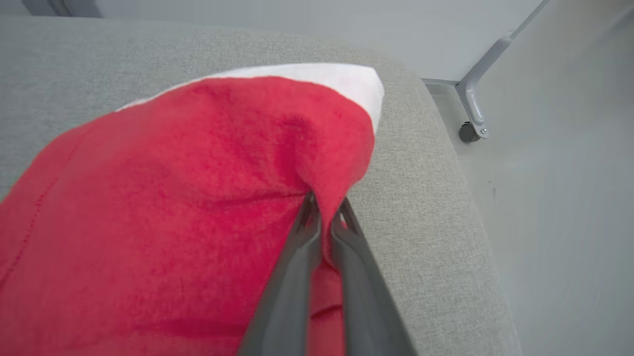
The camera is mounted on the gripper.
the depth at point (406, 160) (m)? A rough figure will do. Depth: 0.23 m.
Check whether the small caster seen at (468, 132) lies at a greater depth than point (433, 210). Yes.
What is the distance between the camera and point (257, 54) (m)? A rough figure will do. Its depth is about 0.24 m.
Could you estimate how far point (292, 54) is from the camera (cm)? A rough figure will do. Looks like 25 cm.
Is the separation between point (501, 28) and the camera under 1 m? Yes.
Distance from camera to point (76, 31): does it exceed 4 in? Yes.
